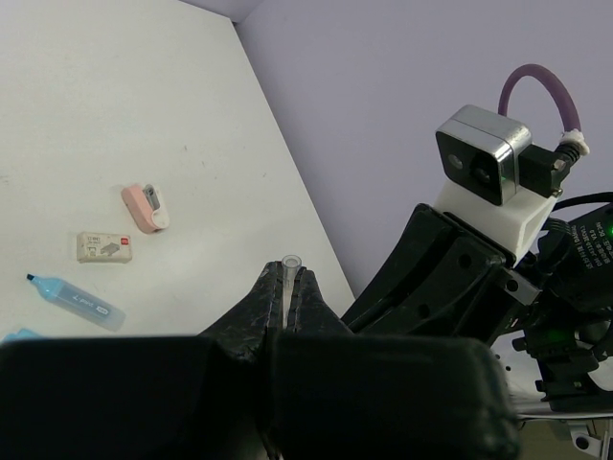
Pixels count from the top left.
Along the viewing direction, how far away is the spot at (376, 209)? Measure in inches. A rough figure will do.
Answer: 32 inches from the camera.
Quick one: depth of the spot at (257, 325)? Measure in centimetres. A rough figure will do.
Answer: It's 9 centimetres away.
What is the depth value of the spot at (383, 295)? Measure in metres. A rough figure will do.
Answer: 0.21 metres.
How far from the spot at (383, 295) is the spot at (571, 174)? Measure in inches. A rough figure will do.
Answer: I'd say 24 inches.
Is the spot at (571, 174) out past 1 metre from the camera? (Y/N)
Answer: N.
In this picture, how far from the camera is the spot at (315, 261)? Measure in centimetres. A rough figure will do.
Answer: 77 centimetres from the camera.
